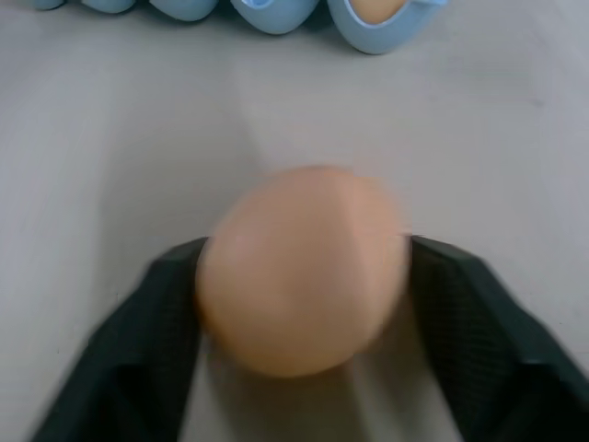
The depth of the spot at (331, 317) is 0.073m.
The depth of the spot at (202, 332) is 0.089m.
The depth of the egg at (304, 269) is 0.073m.
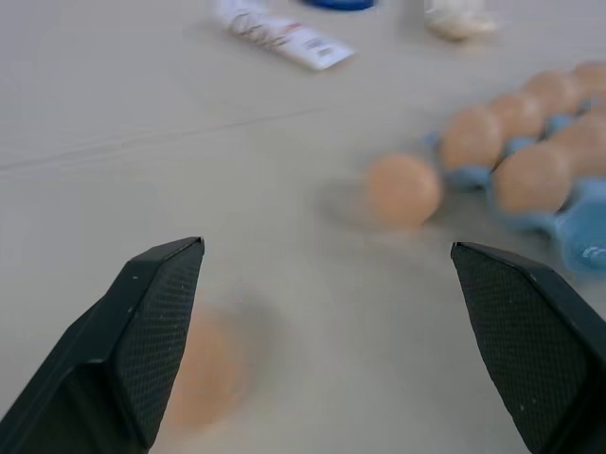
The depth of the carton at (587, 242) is 0.189m.
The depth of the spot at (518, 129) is 0.225m.
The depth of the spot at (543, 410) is 0.066m.
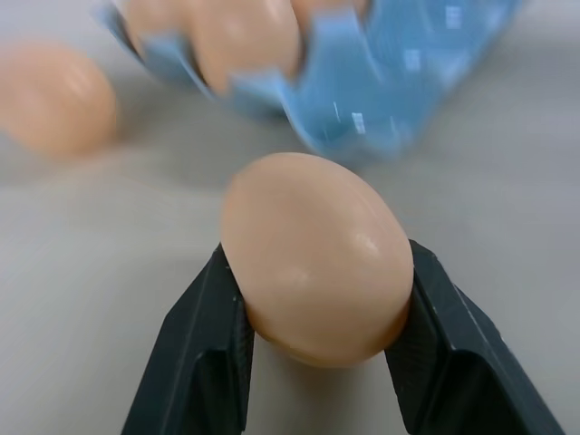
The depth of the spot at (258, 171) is 0.077m.
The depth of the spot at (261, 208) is 0.072m.
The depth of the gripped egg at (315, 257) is 0.065m.
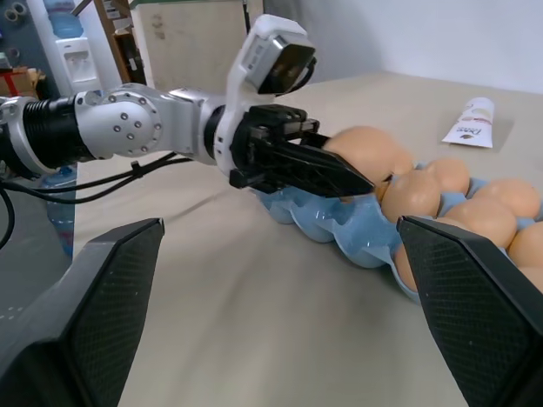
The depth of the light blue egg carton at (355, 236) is 0.262m.
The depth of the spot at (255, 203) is 0.359m.
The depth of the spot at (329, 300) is 0.235m.
